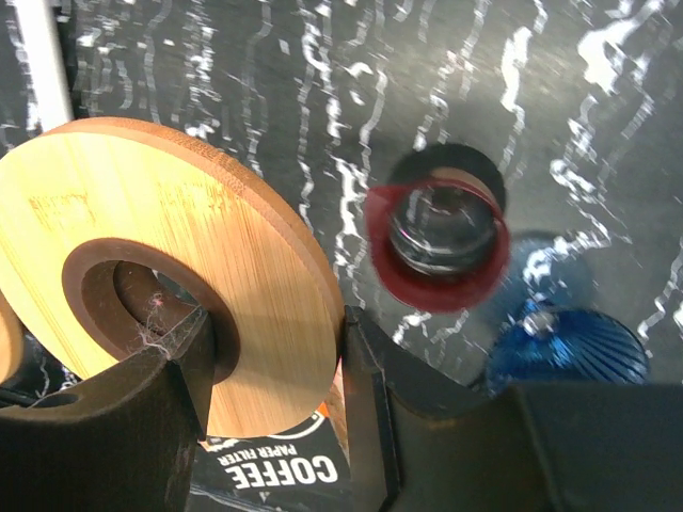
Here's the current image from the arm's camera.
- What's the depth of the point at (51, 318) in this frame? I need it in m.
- About 0.150 m.
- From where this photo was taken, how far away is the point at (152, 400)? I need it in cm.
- It's about 7.9 cm away.
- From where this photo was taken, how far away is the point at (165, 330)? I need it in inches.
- Around 6.1 in.
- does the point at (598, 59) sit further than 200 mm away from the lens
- yes
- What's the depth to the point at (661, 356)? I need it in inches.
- 14.5 in or so.
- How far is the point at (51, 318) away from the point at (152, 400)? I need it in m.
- About 0.096 m, straight-line.
